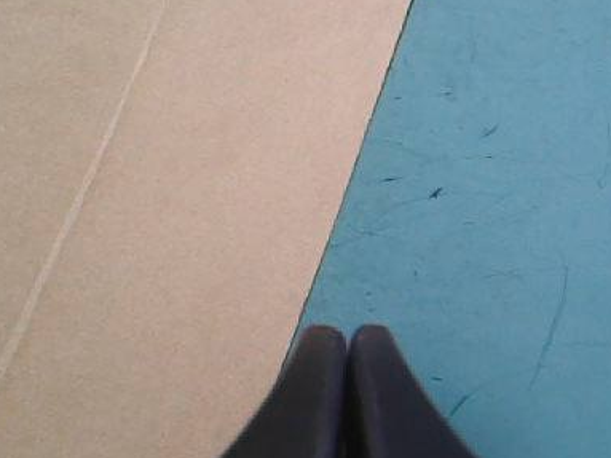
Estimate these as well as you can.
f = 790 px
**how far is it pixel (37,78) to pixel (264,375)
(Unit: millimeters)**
158 mm

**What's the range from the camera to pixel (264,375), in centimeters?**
I'd estimate 29.9 cm.

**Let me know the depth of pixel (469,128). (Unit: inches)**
I'd estimate 12.3 in.

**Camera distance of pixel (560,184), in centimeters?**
It's 30.3 cm away.

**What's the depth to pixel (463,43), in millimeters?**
About 320 mm.

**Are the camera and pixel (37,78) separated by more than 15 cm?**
yes

